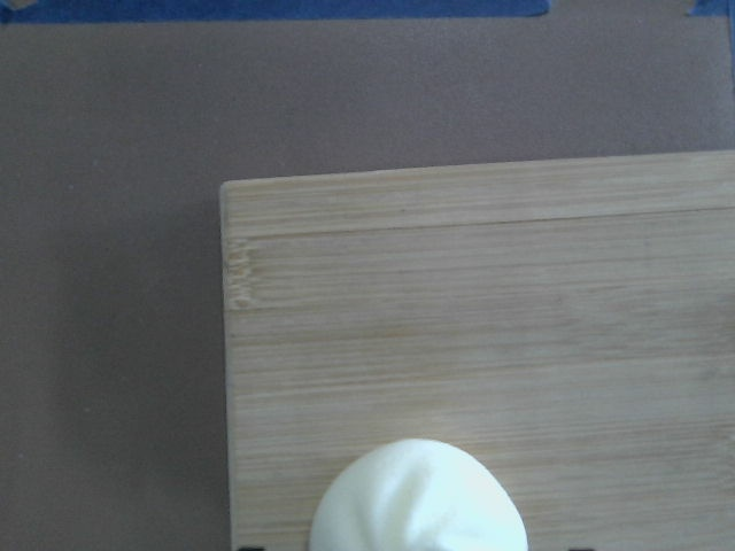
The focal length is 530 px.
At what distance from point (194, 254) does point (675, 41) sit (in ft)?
0.63

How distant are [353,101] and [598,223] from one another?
0.09m

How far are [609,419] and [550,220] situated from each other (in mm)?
65

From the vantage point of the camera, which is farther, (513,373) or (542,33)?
(542,33)

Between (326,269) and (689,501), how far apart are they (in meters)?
0.13

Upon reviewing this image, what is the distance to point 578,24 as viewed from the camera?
0.20m

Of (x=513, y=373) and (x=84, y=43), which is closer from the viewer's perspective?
(x=513, y=373)

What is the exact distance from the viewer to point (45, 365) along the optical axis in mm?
182

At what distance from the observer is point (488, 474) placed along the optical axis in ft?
0.52

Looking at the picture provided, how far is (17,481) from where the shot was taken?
0.18m

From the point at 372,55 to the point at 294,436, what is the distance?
5.33 inches

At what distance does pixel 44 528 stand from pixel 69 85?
154 millimetres

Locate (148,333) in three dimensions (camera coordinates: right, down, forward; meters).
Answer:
(-0.076, 0.021, 0.183)

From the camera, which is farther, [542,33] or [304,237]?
[542,33]

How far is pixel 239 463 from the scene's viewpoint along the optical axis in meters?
0.16

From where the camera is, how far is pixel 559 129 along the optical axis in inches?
7.56

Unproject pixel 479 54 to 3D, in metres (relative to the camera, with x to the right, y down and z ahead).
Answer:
(0.040, -0.080, 0.194)

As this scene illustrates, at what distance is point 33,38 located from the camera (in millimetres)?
192

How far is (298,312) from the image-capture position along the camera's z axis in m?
0.17

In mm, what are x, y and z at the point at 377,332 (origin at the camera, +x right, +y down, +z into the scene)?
(3, 18, 167)

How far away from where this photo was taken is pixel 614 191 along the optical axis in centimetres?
17.3
